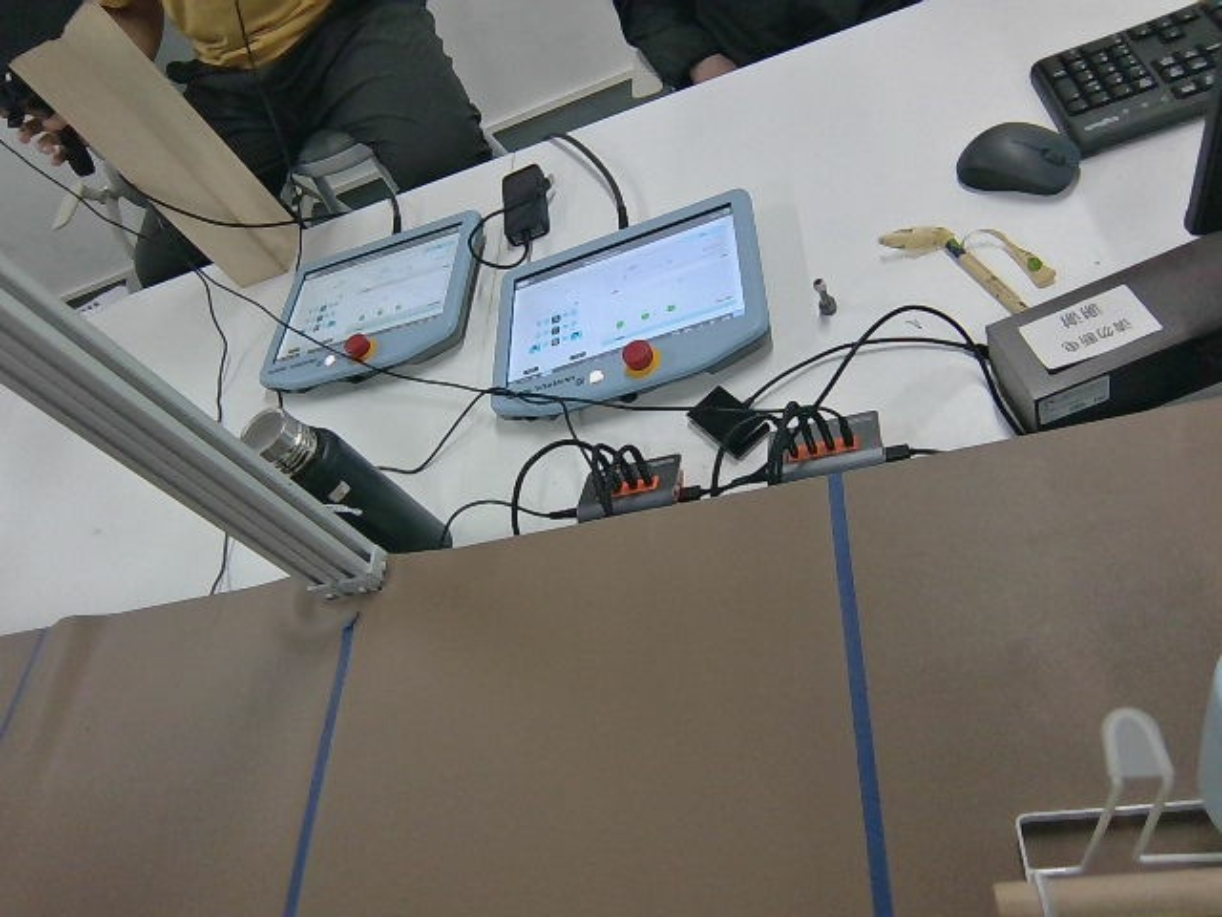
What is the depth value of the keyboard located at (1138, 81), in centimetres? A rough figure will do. Estimated at 81 centimetres.
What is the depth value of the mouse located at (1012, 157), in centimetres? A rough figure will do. Estimated at 80 centimetres.
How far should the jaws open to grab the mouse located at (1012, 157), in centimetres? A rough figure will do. I'd say 7 centimetres.
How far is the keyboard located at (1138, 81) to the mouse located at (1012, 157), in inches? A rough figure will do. roughly 5 inches
